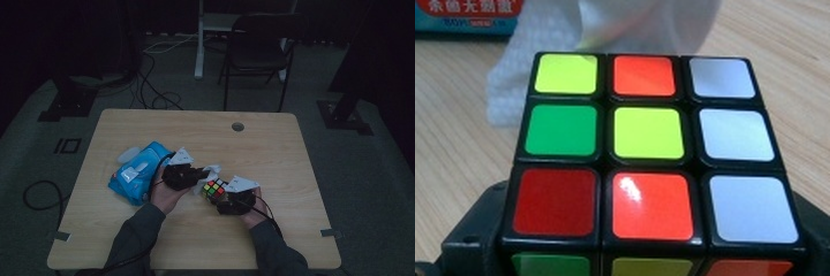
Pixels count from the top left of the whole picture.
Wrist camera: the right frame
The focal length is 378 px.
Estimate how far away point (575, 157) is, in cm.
8.0
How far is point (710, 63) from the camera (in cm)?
9.6
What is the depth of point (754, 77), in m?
0.093
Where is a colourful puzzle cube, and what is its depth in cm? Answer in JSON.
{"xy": [648, 184], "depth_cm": 7.6}
